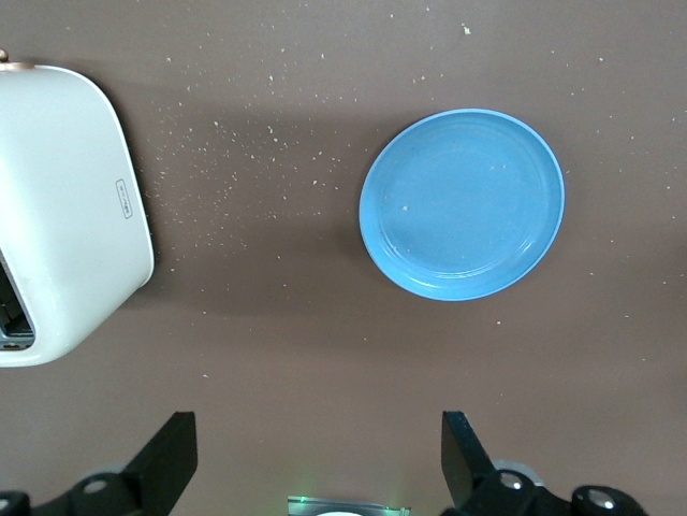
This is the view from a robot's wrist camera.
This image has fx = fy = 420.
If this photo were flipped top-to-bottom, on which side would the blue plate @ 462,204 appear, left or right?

right

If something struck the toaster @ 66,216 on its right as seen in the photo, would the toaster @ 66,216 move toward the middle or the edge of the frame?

the edge

